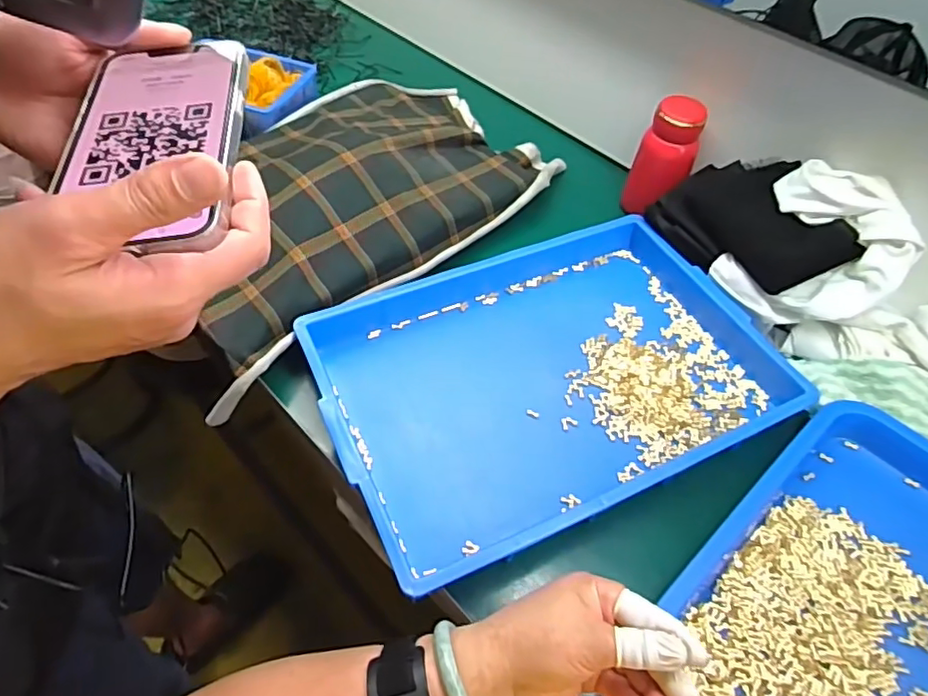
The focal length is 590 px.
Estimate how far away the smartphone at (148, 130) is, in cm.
26.2
